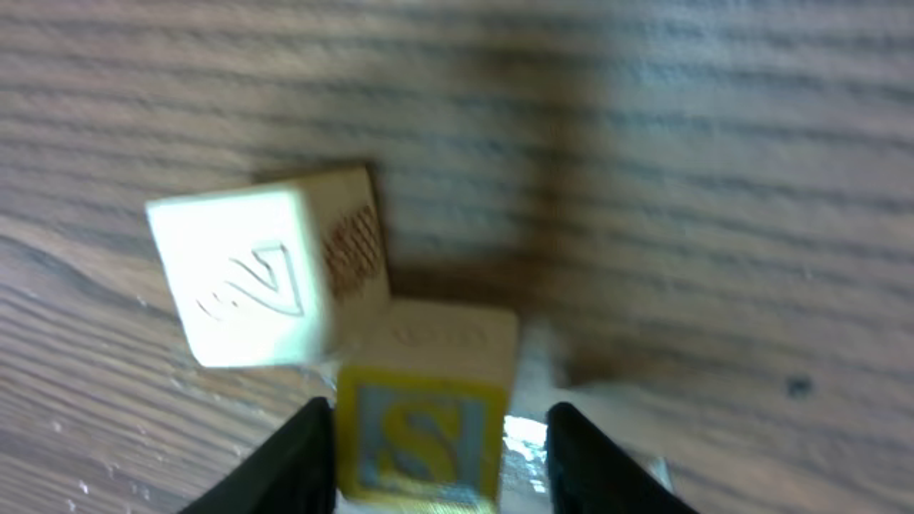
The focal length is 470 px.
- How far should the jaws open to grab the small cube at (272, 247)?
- approx. 4.0 centimetres
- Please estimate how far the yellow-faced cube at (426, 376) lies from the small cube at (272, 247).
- approx. 3.3 centimetres
